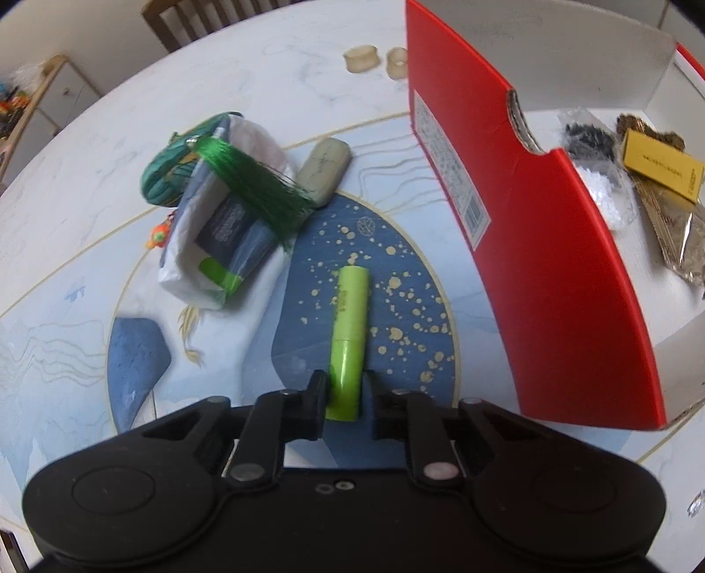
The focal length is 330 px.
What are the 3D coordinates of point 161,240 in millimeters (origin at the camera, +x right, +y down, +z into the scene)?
(-129, -43, 183)

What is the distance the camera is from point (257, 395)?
17.4 centimetres

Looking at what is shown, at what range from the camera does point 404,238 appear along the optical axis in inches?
7.37

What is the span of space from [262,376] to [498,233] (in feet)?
0.472

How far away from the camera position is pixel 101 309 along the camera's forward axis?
7.83 inches

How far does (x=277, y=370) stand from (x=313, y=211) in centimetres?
9.8

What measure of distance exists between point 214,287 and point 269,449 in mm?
118

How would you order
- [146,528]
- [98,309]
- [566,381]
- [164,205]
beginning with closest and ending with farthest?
[146,528] → [566,381] → [164,205] → [98,309]

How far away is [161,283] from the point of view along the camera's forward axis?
0.455 ft

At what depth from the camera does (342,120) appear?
0.213 meters

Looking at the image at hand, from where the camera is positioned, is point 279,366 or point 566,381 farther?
point 279,366

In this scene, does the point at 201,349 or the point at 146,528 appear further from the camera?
the point at 201,349

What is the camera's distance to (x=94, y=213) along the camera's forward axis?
0.221m

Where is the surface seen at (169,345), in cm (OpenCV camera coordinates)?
(-12.2, 2.6, 18.6)

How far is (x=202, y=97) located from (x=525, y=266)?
30.2 centimetres

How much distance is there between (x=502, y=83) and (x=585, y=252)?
6.2cm

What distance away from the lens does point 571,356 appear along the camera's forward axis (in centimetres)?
9.8

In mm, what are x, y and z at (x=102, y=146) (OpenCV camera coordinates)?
(-280, -174, 242)

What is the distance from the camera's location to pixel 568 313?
94mm

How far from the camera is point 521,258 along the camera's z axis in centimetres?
12.0

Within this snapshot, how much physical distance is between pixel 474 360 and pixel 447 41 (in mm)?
157

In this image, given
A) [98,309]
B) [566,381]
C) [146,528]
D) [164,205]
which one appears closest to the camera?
[146,528]
